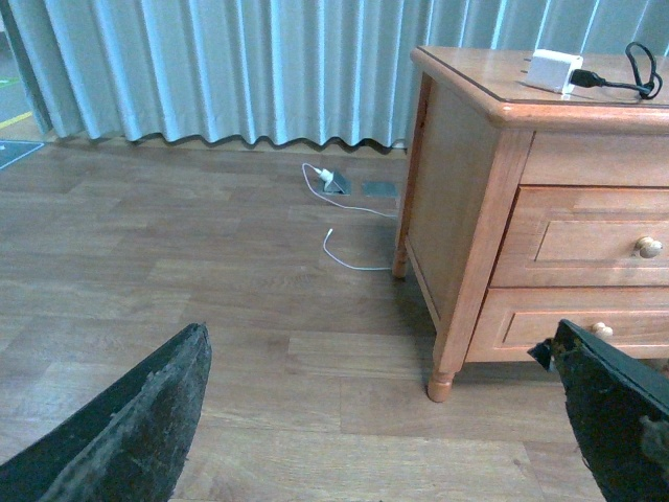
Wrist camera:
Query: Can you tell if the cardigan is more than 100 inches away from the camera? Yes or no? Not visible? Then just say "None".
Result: None
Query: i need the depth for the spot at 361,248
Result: approximately 44.8 inches
